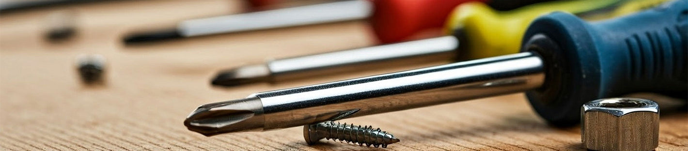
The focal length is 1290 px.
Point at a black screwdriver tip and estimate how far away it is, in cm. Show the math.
Location: (152, 36)
Endpoints: (124, 39), (180, 34)
Apparent size = √((180 - 124)² + (39 - 34)²) = 56 px
Physical size ≈ 1.8 cm
Distance from the camera = focal length · physical size / apparent size = 1290 · 1.8 / 56 = 41.5 cm
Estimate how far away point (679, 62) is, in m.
0.265
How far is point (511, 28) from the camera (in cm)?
31.0
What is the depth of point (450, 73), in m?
0.248
